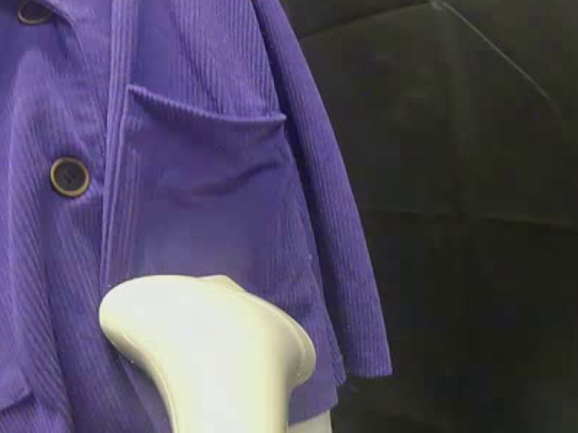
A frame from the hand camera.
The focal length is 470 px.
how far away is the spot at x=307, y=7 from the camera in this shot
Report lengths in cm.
82.4
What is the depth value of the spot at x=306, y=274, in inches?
12.3
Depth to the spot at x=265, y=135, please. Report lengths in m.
0.288
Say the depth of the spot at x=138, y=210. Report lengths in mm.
235
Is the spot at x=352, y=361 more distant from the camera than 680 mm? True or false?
False.
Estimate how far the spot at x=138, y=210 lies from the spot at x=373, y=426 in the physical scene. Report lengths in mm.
732
